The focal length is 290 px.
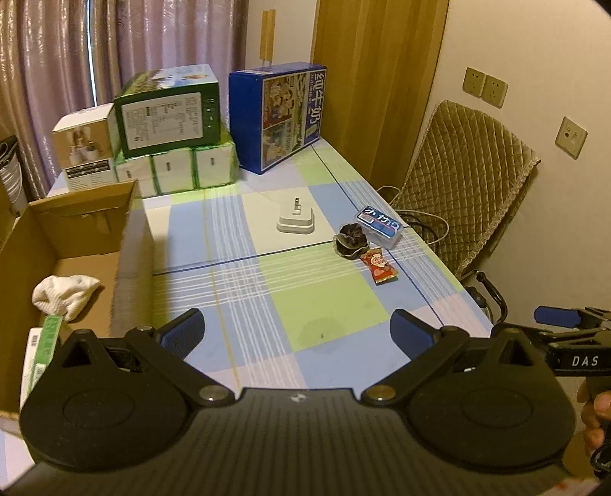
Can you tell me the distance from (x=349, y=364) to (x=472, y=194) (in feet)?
2.39

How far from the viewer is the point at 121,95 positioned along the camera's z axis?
1.287 feet

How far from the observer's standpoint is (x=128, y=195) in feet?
1.19

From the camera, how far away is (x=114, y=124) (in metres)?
0.47

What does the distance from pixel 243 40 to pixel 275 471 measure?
5.334ft

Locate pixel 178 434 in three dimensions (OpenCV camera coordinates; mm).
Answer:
(-24, 39, 44)

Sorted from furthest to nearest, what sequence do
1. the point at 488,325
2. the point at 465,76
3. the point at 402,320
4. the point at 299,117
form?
the point at 465,76 → the point at 299,117 → the point at 488,325 → the point at 402,320

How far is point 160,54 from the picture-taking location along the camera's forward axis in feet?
3.55

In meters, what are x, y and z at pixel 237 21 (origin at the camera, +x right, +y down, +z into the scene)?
(-0.310, -1.132, 1.118)

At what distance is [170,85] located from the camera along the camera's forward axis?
42.9cm

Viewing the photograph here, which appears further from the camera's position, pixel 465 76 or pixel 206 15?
pixel 206 15

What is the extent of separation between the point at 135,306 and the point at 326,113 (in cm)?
76.4

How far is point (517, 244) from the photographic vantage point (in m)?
0.71

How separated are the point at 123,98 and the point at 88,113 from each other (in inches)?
5.50

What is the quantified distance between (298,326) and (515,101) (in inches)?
34.34

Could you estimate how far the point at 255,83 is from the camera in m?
0.50

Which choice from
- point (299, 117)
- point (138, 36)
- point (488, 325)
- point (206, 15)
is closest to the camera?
point (488, 325)

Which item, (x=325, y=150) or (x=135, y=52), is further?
(x=135, y=52)

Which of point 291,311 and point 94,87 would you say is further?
point 94,87

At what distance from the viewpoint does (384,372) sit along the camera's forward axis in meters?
0.32

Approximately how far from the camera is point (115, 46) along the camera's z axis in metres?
0.94

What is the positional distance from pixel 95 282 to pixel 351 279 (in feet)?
1.30

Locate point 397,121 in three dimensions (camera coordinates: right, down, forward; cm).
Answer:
(36.7, -44.4, 94.3)
